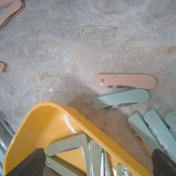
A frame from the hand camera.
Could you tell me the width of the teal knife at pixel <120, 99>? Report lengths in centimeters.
about 2.5 centimeters
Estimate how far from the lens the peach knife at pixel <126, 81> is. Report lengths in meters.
about 0.196 meters
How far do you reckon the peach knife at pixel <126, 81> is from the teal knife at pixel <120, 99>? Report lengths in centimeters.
about 3.2 centimeters
